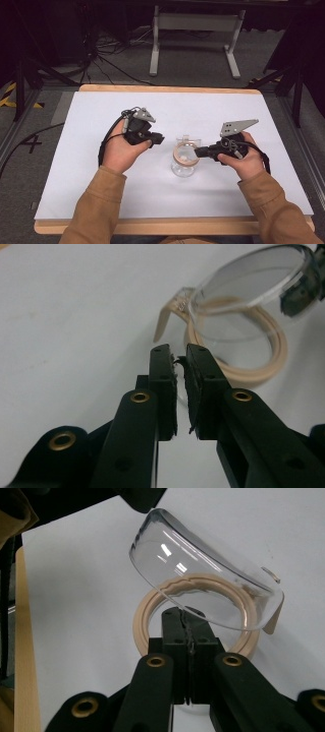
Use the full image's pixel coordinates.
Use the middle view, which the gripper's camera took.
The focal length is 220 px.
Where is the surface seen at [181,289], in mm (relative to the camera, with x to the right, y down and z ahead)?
(28, -113, 323)

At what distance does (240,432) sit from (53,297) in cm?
30.0

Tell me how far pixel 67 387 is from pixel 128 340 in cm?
8.9

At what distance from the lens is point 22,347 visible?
0.810 feet

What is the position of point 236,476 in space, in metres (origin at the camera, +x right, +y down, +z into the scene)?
(0.022, 0.033, 0.066)

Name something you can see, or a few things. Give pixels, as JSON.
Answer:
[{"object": "clear hinged lid", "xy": [252, 300]}, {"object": "tan ring", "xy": [272, 359]}]

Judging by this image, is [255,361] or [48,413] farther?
[255,361]

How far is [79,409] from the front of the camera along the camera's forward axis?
0.730 feet

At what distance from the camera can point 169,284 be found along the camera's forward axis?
326 millimetres

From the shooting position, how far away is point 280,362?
166 millimetres

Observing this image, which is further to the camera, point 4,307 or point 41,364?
point 4,307

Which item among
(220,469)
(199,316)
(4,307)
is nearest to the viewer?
(199,316)

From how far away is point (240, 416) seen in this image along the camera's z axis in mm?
65

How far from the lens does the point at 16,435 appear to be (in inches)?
8.02

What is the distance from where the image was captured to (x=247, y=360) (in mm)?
274

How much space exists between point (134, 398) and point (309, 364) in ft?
0.952

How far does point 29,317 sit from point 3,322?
0.096 ft

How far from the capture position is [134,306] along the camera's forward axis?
297mm
